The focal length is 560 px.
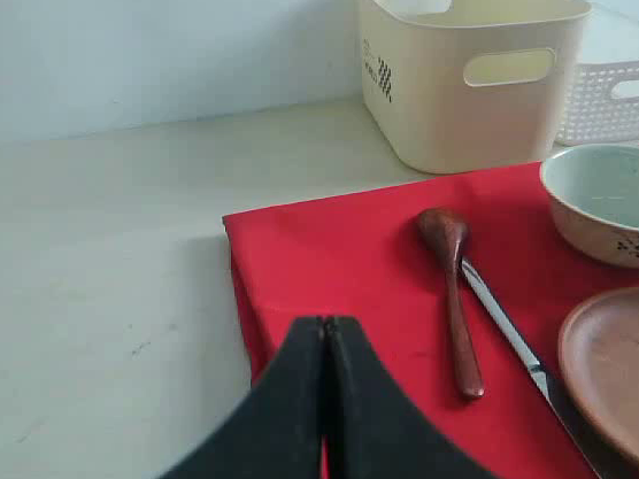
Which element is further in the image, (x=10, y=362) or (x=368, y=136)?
(x=368, y=136)

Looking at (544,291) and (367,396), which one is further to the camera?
(544,291)

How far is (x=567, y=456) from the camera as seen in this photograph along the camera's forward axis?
28.8 cm

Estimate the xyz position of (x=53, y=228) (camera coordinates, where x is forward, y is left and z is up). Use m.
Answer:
(0.488, 0.227, 0.010)

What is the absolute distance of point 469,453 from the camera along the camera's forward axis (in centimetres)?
29.3

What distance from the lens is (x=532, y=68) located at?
52.0 centimetres

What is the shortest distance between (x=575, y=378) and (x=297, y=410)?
0.28 metres

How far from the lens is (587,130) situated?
0.56m

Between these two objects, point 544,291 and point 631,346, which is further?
point 544,291

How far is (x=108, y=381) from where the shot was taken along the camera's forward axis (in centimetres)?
34.7

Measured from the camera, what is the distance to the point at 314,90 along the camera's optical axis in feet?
2.26

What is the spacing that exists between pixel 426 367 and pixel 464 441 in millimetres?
49

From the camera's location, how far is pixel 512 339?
349 millimetres

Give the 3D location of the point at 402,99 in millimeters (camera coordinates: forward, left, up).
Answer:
(514, -77, 129)

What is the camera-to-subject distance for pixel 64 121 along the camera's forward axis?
0.63 meters

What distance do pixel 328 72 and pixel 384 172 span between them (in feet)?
0.67

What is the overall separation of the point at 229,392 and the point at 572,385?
190mm

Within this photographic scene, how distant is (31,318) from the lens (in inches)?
15.57

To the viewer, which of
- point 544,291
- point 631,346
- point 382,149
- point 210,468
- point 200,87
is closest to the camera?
point 210,468

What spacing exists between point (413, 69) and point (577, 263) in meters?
0.21

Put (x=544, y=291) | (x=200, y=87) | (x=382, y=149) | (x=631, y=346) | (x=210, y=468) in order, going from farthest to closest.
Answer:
1. (x=200, y=87)
2. (x=382, y=149)
3. (x=544, y=291)
4. (x=631, y=346)
5. (x=210, y=468)

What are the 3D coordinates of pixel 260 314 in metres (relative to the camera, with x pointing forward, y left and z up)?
(0.366, 0.038, -0.048)

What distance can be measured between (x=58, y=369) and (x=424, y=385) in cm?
22.2
